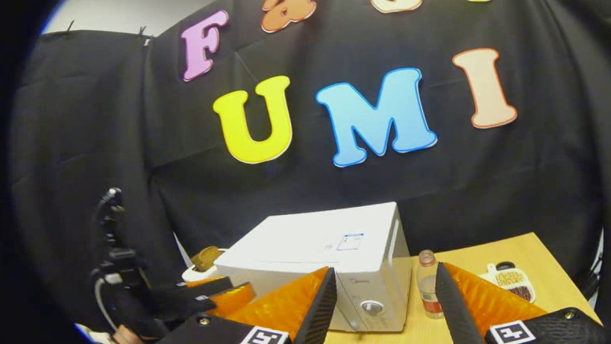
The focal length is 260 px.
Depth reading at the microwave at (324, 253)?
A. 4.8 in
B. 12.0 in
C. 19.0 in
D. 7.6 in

C.

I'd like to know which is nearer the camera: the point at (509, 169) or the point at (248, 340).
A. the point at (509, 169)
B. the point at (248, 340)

B.

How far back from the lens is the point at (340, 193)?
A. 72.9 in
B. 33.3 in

B.

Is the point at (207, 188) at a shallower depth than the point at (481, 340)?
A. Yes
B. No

B.

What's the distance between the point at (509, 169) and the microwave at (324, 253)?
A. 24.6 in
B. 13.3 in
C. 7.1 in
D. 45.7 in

A.

